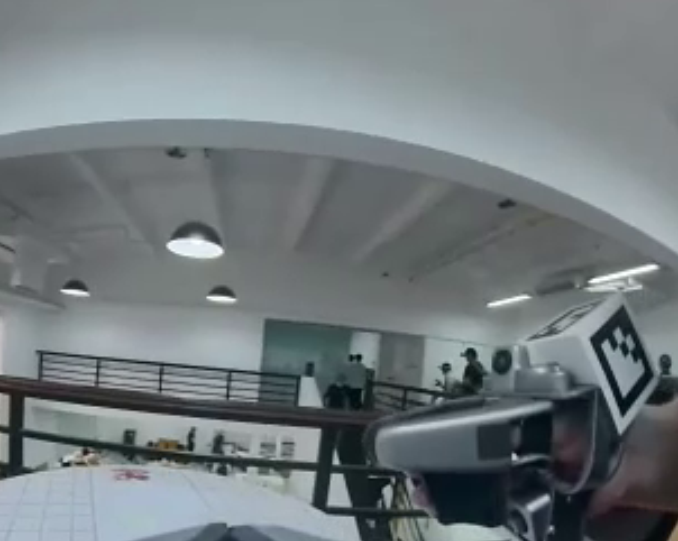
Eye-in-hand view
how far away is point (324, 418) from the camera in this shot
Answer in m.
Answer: Roughly 1.14 metres.
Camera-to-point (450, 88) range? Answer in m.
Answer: Its depth is about 1.62 metres.
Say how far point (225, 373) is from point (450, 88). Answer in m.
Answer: About 5.30 metres apart.
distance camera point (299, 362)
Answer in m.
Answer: I'd say 5.95 metres.
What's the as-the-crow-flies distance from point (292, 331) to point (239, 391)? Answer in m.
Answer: Straight line: 1.49 metres.
